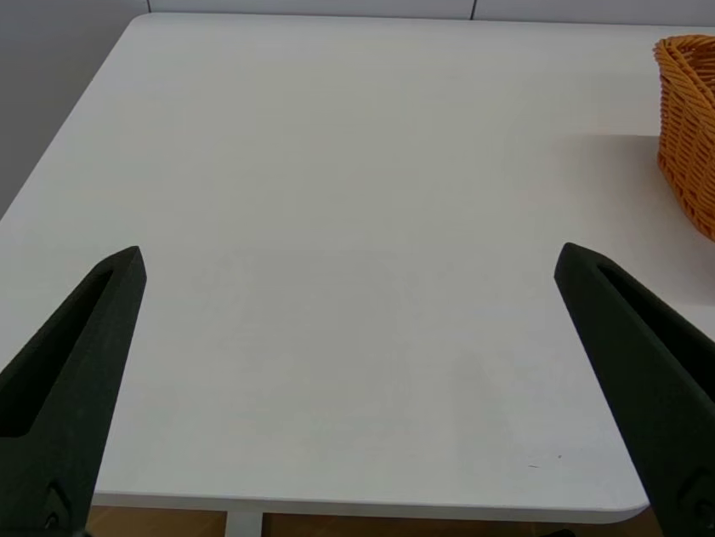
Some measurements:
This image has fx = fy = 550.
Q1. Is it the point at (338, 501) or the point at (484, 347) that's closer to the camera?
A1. That's the point at (338, 501).

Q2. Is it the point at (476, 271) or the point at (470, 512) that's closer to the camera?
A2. It's the point at (470, 512).

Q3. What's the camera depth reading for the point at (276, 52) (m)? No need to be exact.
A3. Maybe 0.61m.

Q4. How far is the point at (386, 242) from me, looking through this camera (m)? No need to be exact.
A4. 0.41m from the camera.

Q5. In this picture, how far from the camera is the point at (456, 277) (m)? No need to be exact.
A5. Close to 0.39m.

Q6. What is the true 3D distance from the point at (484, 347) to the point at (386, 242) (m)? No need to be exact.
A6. Around 0.11m.

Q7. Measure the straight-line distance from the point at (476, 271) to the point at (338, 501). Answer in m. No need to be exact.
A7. roughly 0.19m

